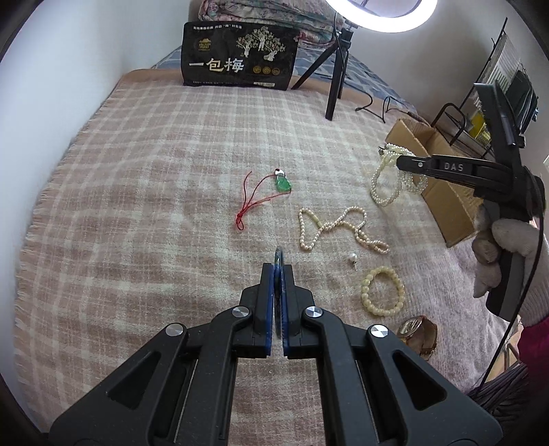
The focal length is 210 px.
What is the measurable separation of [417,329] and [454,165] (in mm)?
165

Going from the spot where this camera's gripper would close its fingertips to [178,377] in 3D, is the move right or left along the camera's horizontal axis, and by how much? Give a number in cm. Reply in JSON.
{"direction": "left", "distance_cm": 3.2}

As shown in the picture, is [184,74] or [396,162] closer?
[396,162]

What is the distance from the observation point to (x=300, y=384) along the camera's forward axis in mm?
141

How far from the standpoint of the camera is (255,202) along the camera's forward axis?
22.8cm

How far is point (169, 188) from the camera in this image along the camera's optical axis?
0.703 feet

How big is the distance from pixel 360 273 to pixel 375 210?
9.6 centimetres

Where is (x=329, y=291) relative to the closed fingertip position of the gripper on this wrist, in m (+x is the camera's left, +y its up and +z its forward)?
(-0.053, -0.038, 0.063)

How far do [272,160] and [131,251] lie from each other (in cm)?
20.1

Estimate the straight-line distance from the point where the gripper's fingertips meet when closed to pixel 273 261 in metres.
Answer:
0.067

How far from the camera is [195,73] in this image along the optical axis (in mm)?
337

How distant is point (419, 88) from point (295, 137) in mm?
2032

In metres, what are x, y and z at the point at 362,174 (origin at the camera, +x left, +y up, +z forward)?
(-0.132, 0.064, 0.297)

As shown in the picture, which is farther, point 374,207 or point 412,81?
point 412,81

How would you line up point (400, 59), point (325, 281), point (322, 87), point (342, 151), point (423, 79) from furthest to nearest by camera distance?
point (423, 79), point (400, 59), point (322, 87), point (342, 151), point (325, 281)

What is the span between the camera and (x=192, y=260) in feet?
0.592

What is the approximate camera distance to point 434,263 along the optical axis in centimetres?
23.6

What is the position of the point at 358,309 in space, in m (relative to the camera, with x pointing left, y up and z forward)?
(-0.085, -0.094, 0.188)

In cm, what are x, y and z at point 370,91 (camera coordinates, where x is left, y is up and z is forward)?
(-34.3, 45.3, 61.3)

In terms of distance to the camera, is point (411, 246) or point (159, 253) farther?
point (411, 246)

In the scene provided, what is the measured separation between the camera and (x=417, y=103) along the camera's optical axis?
1.533 metres

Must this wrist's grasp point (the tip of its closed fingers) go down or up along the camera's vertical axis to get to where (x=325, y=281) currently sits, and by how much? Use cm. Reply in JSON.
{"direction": "down", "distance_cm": 2.9}

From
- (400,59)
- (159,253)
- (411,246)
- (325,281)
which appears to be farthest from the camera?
(400,59)

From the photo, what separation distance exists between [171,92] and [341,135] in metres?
0.339

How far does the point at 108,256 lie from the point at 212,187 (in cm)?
13.8

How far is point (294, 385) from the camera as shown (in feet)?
0.460

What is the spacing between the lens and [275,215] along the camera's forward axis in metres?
0.226
